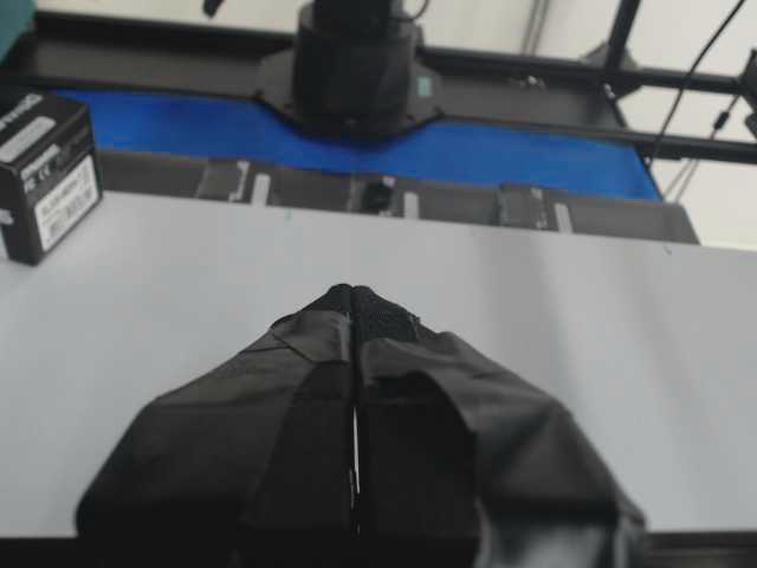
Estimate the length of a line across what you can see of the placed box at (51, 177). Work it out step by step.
True span: about 7.3 cm
Edge pixels: (51, 94), (51, 250)
Apparent span = 250 - 94 = 156 px
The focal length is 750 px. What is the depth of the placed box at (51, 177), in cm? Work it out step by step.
Distance from the camera = focal length * true span / apparent span = 750 * 7.3 / 156 = 35.1 cm
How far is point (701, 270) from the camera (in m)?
0.40
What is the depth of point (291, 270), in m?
0.36
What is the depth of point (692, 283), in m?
0.39
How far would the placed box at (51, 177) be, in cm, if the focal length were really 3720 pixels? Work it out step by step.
Distance from the camera = focal length * true span / apparent span = 3720 * 7.3 / 156 = 174.1 cm
